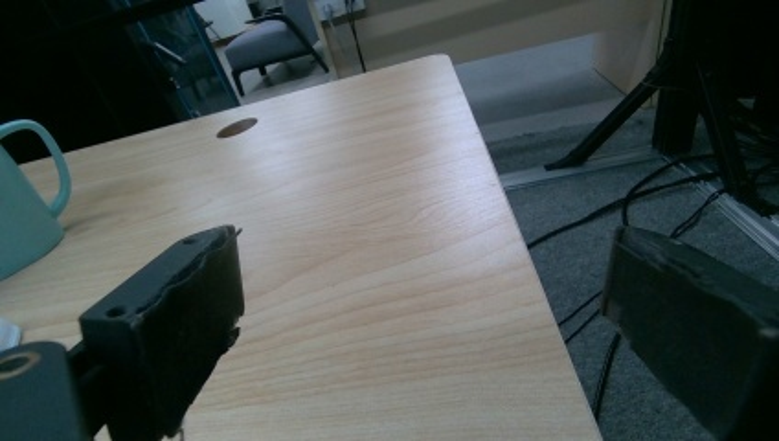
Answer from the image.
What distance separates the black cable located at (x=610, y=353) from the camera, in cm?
~77.3 cm.
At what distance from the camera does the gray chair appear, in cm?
~314.0 cm.
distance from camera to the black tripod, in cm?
~105.5 cm.
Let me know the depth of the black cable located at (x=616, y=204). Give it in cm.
~112.8 cm.
